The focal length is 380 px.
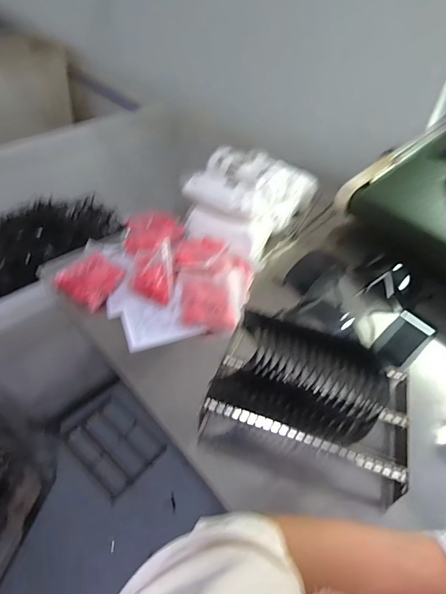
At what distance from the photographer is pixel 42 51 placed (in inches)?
80.23

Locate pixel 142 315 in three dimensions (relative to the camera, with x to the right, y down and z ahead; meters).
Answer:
(-0.162, 0.037, 0.762)

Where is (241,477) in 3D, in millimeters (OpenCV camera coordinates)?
(32, 317, 663)

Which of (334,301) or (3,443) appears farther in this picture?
(3,443)

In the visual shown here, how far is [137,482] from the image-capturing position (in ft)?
4.242

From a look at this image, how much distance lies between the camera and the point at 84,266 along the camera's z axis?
0.813 meters

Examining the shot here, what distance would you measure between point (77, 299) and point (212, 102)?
127.7 centimetres

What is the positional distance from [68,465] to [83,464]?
0.049 m

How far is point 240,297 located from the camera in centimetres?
77.6

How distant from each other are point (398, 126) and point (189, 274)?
3.750 feet

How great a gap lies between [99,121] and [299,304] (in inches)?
49.94

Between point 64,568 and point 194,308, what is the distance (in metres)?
0.971

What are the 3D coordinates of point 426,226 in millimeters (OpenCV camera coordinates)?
(482, -166, 896)

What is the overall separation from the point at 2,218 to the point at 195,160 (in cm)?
82.2

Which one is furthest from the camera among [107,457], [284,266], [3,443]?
[107,457]

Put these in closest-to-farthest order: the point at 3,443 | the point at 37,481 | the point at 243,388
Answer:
the point at 243,388, the point at 3,443, the point at 37,481

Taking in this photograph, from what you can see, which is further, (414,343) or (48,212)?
(48,212)

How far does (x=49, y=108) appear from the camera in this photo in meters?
2.199

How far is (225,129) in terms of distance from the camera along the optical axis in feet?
5.657

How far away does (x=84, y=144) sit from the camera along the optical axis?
1.599 m

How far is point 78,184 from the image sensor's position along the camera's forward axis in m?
1.625

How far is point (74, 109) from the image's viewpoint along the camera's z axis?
2.250 meters

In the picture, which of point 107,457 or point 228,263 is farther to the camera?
point 107,457
